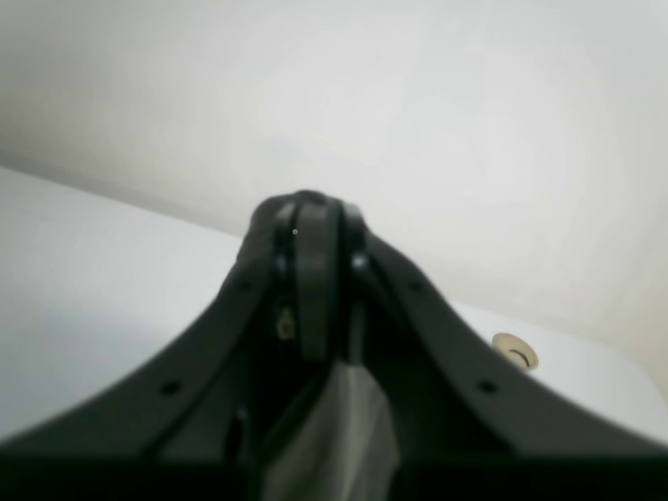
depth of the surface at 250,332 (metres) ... 0.075
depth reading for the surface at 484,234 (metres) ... 0.623
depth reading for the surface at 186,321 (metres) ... 0.459
